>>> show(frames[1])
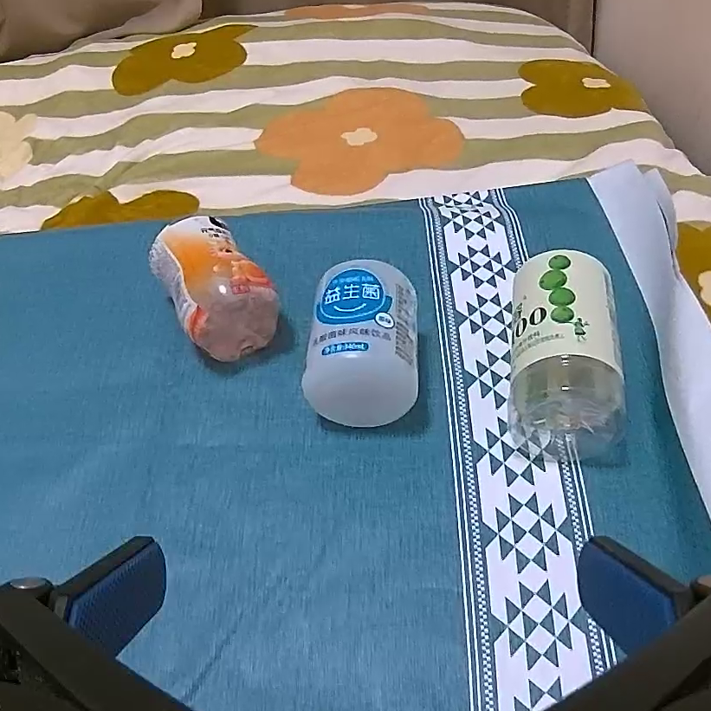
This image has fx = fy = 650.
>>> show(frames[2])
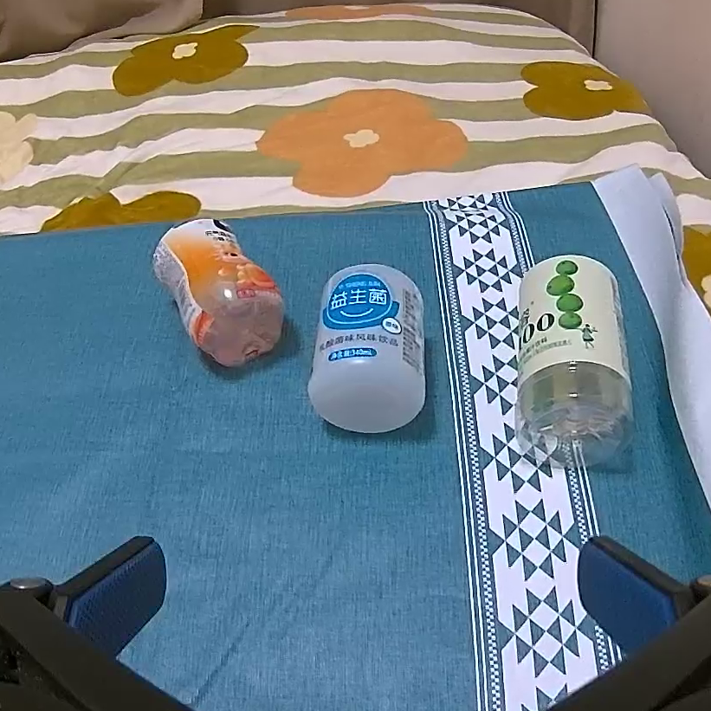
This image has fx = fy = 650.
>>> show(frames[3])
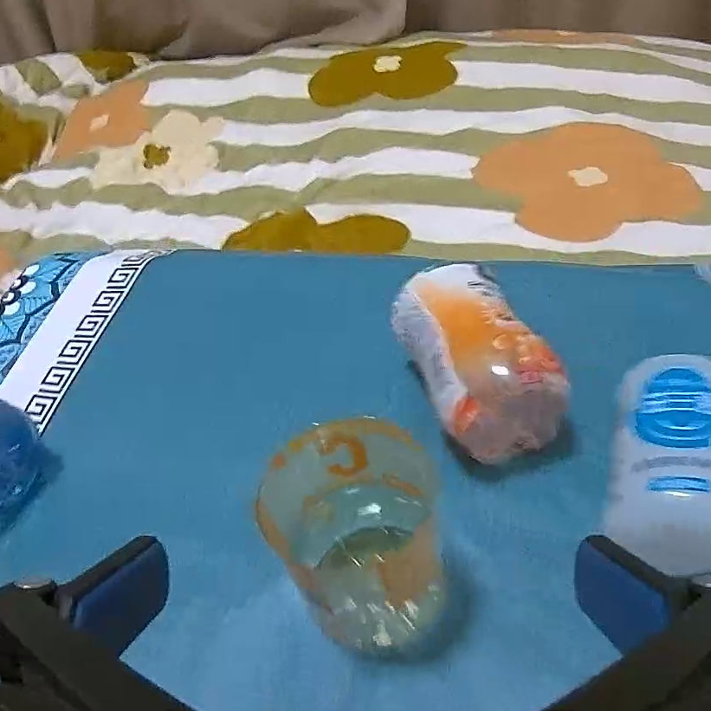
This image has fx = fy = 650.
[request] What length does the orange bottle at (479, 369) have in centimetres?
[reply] 9.8
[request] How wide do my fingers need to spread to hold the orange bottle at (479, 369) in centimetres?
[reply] 5.5
